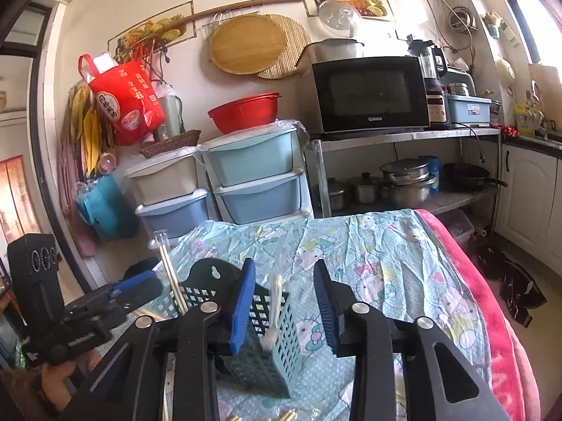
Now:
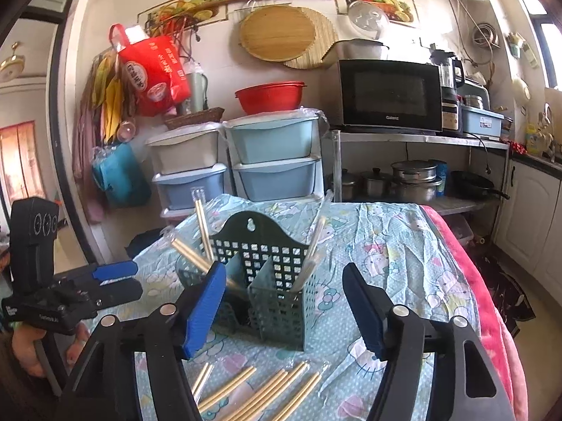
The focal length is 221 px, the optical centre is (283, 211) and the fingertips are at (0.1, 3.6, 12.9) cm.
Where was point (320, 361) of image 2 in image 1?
[309, 409]
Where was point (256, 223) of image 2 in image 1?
[220, 271]
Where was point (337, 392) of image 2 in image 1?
out of view
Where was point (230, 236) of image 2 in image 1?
[198, 283]
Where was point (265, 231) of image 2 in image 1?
[230, 278]
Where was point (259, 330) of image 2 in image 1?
[240, 378]
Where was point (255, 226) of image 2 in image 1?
[219, 273]
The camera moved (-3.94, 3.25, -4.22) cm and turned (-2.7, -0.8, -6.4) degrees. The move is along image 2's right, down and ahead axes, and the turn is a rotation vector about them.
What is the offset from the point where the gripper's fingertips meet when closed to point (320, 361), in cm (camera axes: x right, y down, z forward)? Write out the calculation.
Match in image 1: (309, 409)
Lens distortion: too large to triangulate
Estimated depth ≈ 22.7 cm
Right of the camera ≈ 4.6 cm
Down from the camera ≈ 18.8 cm
Offset = (right, down, depth) − fingertips = (4.6, 18.8, 22.7) − (0.1, 3.6, 12.9) = (4.5, 15.2, 9.8) cm
Between the fingers? no
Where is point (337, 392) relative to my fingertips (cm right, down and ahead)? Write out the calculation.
Match in image 1: out of view, so can't triangulate
Estimated depth ≈ 18.2 cm
Right of the camera ≈ 6.1 cm
Down from the camera ≈ 20.5 cm
Offset = (right, down, depth) − fingertips = (6.1, 20.5, 18.2) − (0.1, 3.6, 12.9) = (6.0, 16.9, 5.3) cm
Between the fingers? no
